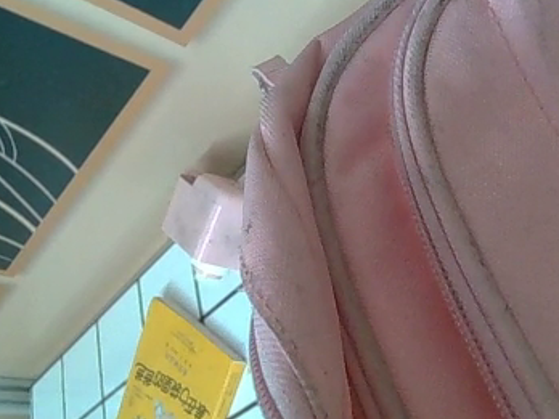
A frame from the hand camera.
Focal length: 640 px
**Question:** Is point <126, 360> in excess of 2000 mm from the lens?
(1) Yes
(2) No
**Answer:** (2) No

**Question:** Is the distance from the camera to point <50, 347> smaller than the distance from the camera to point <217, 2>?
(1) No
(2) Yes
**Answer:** (1) No

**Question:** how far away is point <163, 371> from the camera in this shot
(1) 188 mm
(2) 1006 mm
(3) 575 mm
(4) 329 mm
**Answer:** (3) 575 mm

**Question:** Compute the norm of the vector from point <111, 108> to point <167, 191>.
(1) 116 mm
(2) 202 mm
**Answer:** (1) 116 mm

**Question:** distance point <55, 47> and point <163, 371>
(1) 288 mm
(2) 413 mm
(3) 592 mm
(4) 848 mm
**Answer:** (1) 288 mm

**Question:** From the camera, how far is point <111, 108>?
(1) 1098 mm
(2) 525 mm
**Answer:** (2) 525 mm

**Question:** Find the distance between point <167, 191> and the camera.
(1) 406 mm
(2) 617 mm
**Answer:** (2) 617 mm

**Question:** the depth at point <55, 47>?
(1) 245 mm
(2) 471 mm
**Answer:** (2) 471 mm

